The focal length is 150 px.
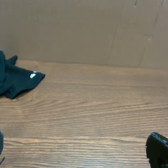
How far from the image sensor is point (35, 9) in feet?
1.617

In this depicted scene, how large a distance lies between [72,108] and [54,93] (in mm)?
79

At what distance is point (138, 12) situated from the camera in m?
0.549

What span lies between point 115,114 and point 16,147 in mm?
237

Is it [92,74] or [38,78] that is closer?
[38,78]

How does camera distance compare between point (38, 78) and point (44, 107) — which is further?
point (38, 78)

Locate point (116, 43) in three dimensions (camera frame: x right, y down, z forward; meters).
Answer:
(0.126, -0.160, 0.603)

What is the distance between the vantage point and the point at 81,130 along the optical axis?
32.1 centimetres

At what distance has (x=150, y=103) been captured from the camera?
44.8cm

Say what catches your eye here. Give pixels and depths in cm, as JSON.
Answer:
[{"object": "brown cardboard wall", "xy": [80, 28], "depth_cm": 54.9}]

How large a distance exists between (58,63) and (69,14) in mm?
187

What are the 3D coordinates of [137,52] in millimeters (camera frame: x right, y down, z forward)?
(220, -132, 638)

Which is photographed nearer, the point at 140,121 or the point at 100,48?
the point at 140,121

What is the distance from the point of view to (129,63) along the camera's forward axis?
0.664 metres

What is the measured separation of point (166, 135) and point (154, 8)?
43.9 cm

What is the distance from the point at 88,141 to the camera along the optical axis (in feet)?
0.989

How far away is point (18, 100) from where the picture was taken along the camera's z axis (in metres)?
0.375

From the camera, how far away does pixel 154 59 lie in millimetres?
668
